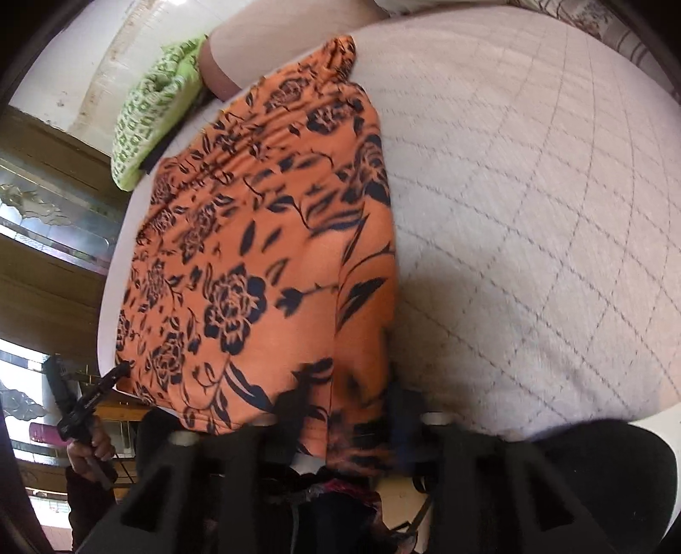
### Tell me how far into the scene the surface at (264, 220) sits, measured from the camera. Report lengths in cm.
About 20.3 cm from the camera.

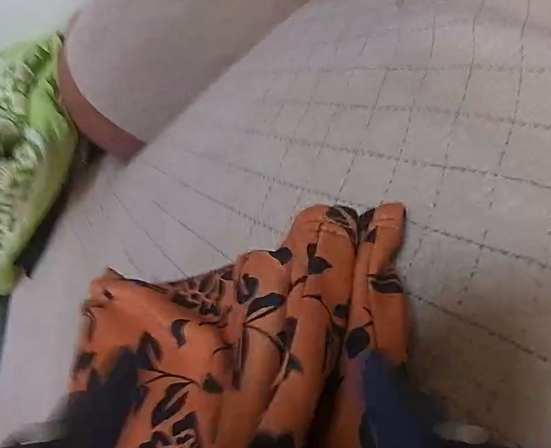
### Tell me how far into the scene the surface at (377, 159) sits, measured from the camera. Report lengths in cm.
About 22.2 cm from the camera.

